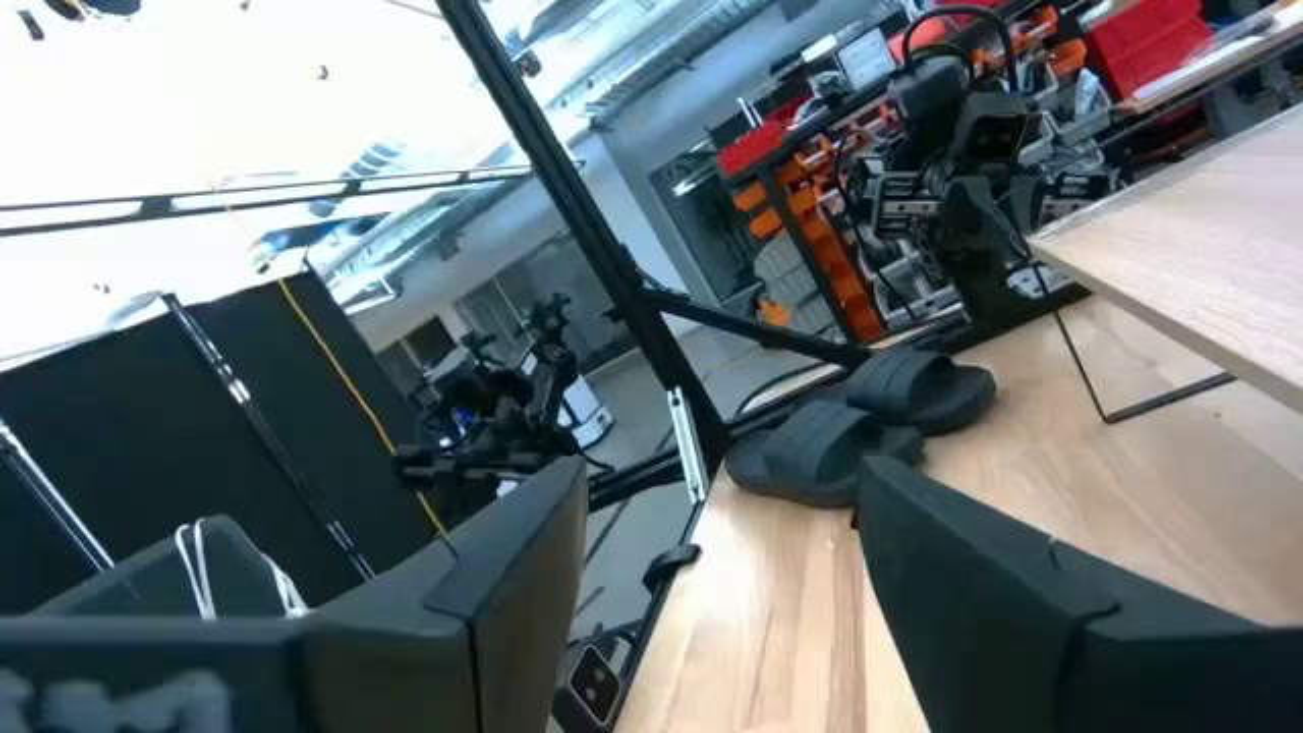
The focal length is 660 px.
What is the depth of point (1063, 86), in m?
1.859
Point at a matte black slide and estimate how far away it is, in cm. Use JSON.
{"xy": [925, 393], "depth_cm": 60.2}
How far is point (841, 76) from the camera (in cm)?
213.9
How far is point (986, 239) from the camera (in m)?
0.537
